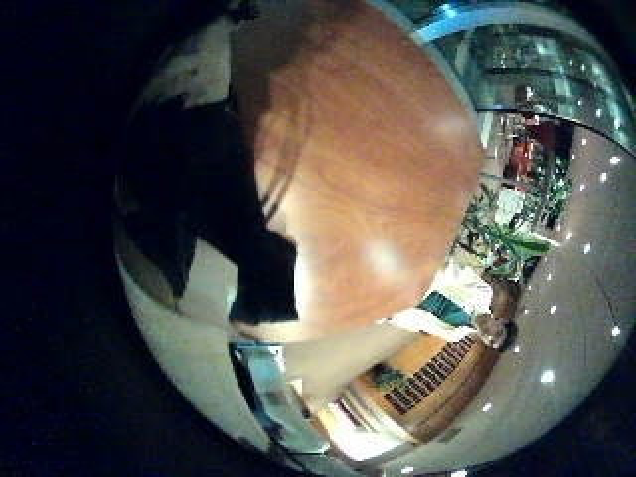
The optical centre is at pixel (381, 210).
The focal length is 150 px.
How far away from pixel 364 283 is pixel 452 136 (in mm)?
365

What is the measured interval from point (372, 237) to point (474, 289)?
84.1cm

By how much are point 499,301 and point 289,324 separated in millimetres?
5737

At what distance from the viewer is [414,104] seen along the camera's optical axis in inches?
8.26

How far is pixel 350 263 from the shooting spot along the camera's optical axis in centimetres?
23.9

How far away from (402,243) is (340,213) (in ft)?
0.52

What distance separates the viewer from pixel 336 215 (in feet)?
0.65

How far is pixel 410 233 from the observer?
0.31 meters

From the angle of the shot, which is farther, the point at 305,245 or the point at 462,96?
the point at 462,96

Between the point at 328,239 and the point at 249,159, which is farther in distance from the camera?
the point at 328,239

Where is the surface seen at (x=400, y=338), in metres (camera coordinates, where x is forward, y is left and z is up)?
(2.765, -0.443, -2.994)

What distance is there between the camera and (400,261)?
1.061ft

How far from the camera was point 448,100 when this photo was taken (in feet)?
0.83

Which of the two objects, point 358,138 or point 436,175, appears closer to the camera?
point 358,138

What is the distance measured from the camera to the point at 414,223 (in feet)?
1.00

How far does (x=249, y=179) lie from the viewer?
0.12 meters

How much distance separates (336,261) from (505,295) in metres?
5.94

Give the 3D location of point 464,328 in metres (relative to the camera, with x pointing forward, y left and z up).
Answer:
(0.685, -0.511, -0.735)

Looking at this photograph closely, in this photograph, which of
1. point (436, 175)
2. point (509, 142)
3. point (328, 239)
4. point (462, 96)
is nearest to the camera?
point (328, 239)

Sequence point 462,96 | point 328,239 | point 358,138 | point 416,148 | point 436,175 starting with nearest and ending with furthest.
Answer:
point 358,138, point 328,239, point 416,148, point 436,175, point 462,96

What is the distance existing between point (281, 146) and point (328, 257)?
162 millimetres

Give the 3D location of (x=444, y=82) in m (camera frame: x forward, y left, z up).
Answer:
(0.231, -0.129, 0.262)

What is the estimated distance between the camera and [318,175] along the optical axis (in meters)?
0.17
